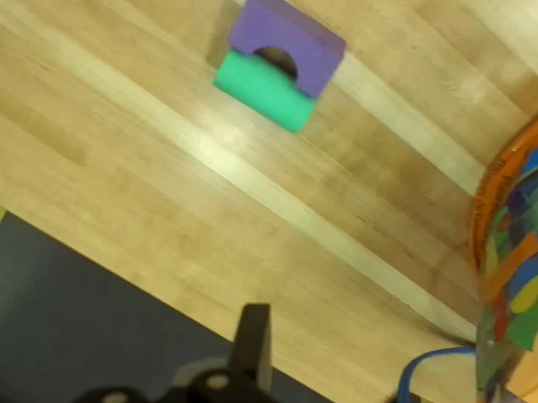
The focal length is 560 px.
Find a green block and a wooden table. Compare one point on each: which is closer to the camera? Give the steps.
Green block: pixel (265, 90), depth ≈ 41.3 cm
Wooden table: pixel (101, 181), depth ≈ 51.5 cm
Depths: 41.3 < 51.5
Closer: green block
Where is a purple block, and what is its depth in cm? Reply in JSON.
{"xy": [295, 31], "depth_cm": 38.8}
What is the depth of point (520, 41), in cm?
41.2
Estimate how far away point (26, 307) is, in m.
2.050
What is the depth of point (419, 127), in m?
0.459
